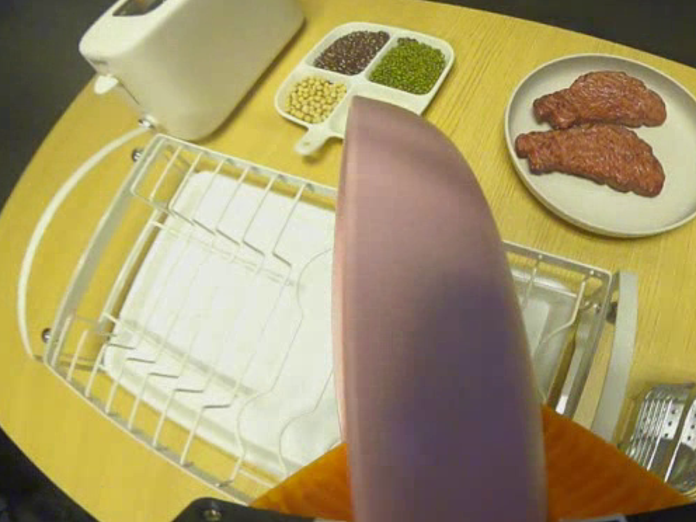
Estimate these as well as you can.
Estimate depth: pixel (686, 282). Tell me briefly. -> Somewhere near 286mm.
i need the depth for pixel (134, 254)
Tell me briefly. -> The camera is 402mm from pixel (134, 254).
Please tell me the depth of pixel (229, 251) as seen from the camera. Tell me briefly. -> Its depth is about 391mm.
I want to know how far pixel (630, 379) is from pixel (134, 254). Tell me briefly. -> Estimated: 432mm.
